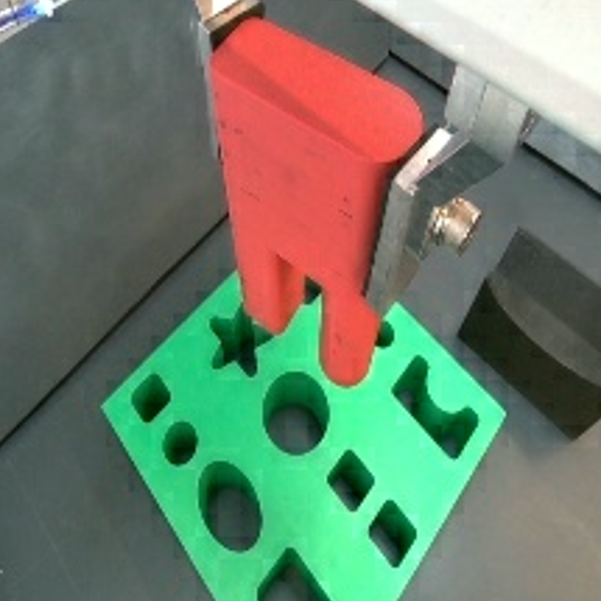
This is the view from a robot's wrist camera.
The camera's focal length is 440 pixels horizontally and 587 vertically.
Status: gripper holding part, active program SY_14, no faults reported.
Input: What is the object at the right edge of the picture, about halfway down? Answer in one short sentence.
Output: It is a dark block with a curved face.
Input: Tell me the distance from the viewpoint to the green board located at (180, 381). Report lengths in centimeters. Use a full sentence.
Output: In this image, the depth of the green board located at (180, 381) is roughly 35.4 cm.
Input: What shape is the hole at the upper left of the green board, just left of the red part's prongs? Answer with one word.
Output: Star
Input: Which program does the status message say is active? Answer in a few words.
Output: Program SY_14
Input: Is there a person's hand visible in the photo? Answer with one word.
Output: No
